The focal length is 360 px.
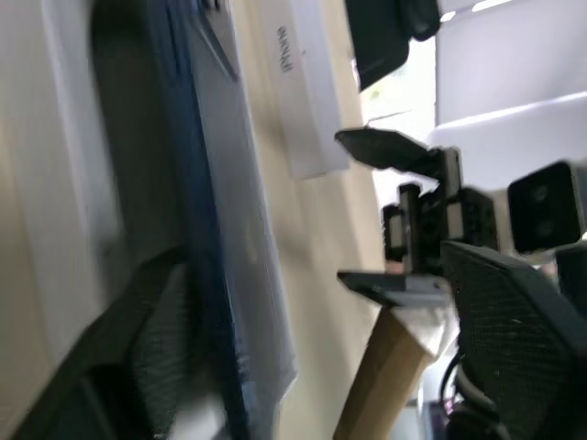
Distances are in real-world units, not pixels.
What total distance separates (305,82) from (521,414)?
24.2 cm

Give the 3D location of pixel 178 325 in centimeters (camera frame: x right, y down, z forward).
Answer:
(-2.3, 2.1, 7.1)

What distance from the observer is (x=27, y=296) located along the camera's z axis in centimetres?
7.8

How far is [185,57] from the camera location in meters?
0.079

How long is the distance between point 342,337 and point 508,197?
17.0 cm

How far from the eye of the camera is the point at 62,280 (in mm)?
84

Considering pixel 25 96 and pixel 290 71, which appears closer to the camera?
pixel 25 96

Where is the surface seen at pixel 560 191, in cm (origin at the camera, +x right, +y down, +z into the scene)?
(13.2, -1.5, 17.7)

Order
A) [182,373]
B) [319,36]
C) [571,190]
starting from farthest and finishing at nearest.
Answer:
1. [319,36]
2. [571,190]
3. [182,373]

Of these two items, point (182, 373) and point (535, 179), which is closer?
point (182, 373)

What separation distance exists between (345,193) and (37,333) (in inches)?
14.19

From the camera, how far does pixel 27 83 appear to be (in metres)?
0.083

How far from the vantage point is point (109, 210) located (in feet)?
0.298

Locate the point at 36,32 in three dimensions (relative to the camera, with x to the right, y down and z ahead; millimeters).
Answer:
(-62, -45, 85)

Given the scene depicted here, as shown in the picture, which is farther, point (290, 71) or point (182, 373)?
point (290, 71)

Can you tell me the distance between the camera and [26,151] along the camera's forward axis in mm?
82

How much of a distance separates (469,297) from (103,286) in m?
0.089

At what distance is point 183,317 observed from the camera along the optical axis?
7.4cm

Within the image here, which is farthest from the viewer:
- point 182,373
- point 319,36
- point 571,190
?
point 319,36

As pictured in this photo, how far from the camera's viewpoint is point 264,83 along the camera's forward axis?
24.7 cm

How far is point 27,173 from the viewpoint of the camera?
0.082m

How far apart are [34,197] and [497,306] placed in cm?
10.5
